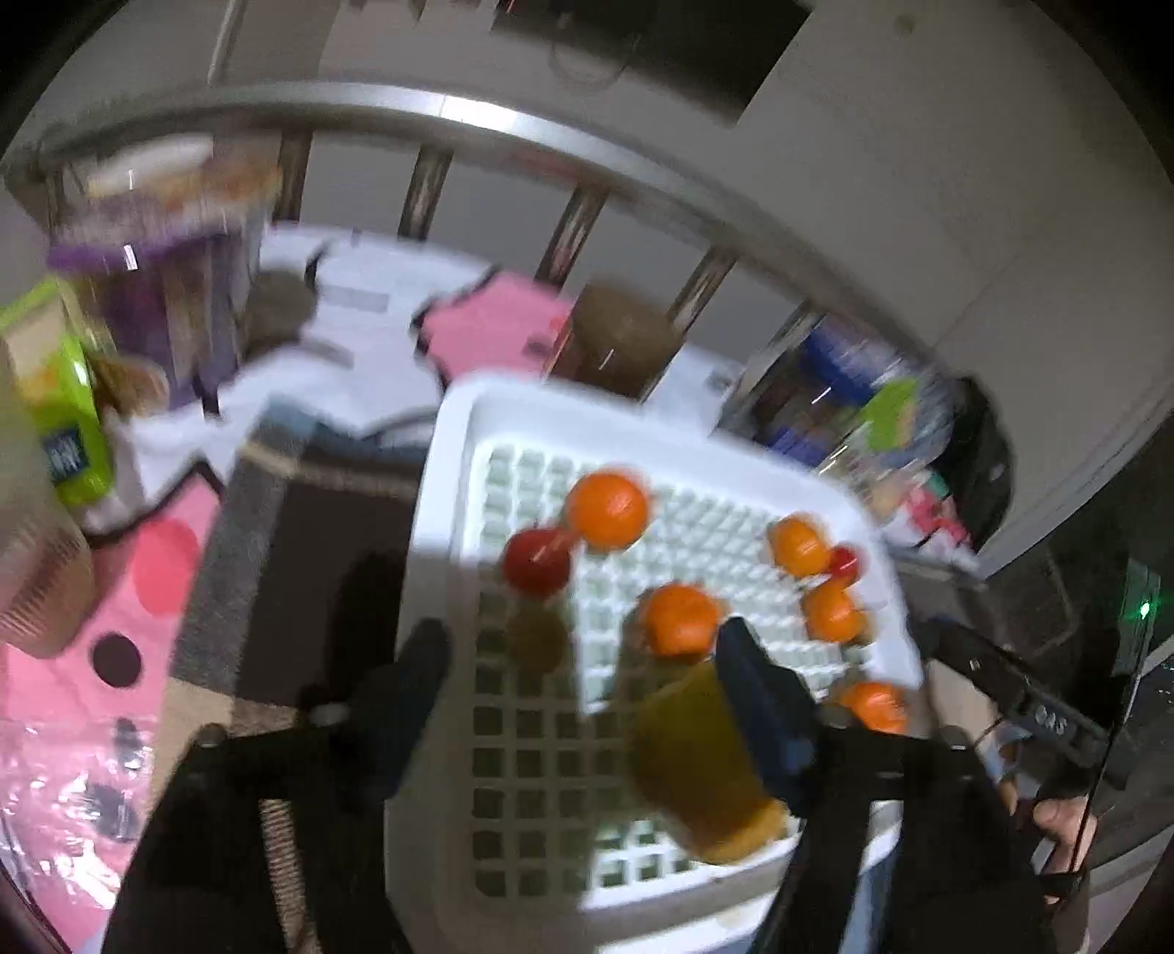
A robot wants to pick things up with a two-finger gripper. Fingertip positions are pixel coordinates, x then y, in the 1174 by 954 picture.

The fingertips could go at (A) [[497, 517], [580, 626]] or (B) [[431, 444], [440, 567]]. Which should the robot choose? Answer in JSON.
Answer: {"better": "A", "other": "misses"}

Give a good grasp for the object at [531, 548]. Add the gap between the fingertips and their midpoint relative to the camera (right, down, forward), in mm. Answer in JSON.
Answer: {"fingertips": [[479, 539], [579, 608]], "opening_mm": 50, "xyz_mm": [-21, 28, 182]}

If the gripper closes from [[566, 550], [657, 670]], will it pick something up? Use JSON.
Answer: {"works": false, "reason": "slips"}

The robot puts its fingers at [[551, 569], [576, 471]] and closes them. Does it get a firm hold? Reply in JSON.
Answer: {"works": false, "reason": "blocked"}

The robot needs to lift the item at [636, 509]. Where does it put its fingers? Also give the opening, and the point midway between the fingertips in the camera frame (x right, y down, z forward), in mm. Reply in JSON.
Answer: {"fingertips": [[528, 511], [656, 542]], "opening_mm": 65, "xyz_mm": [7, 10, 208]}

